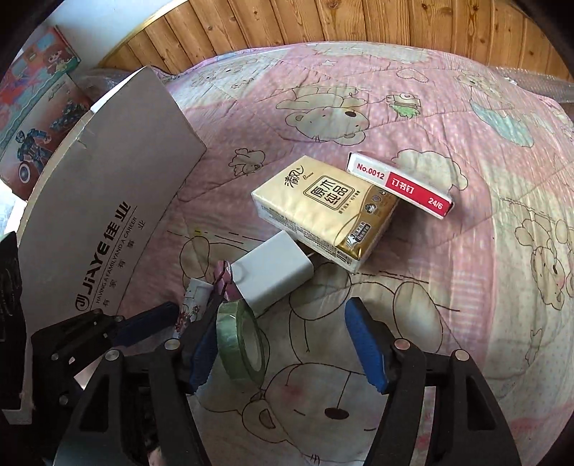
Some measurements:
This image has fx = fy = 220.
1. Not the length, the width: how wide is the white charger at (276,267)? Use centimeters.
Roughly 4.2 centimeters.
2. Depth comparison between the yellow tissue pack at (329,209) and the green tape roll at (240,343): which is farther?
The yellow tissue pack, by depth.
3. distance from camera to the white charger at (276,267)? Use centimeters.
The camera is 12.1 centimeters from the white charger at (276,267).
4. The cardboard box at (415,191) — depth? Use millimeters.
The depth is 104 millimeters.
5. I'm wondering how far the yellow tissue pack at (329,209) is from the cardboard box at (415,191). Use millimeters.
About 50 millimeters, straight-line.
